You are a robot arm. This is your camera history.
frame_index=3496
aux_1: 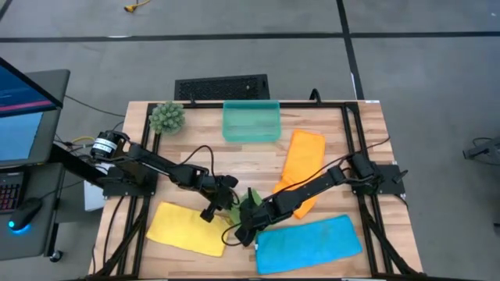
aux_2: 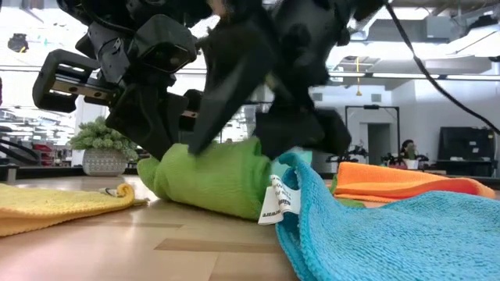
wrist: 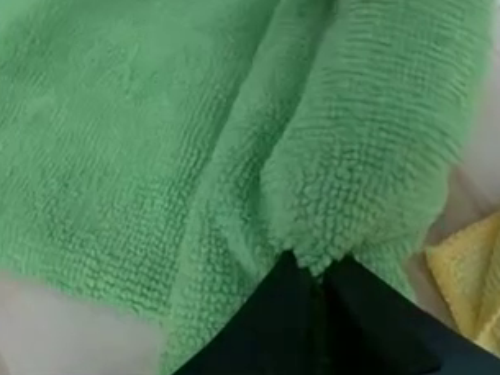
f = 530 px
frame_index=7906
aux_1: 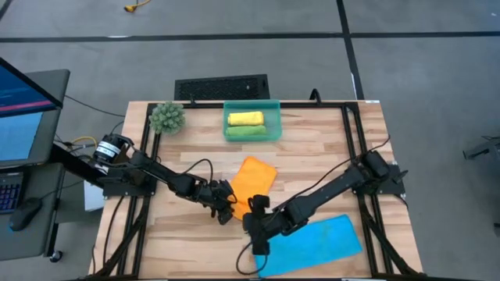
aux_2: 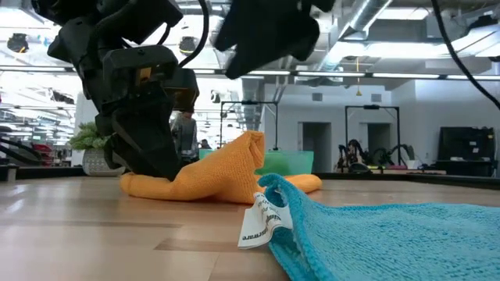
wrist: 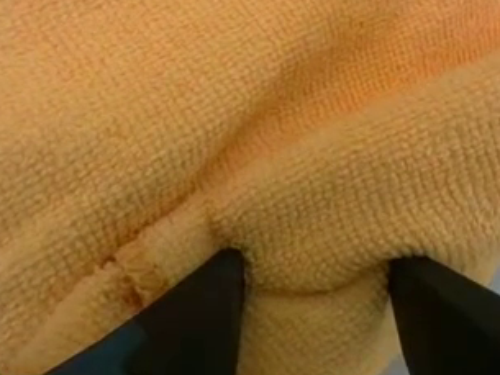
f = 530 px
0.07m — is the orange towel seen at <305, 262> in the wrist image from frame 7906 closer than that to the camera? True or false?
False.

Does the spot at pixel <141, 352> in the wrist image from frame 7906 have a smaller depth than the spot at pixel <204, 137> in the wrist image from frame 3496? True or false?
True.

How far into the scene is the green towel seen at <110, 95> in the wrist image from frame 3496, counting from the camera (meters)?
0.155m.

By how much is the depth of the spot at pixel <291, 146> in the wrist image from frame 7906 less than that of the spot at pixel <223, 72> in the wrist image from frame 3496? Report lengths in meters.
0.051m.

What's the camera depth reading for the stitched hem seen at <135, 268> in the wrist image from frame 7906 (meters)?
0.097m.

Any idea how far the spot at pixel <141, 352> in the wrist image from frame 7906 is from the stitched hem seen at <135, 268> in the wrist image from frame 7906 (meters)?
0.033m.

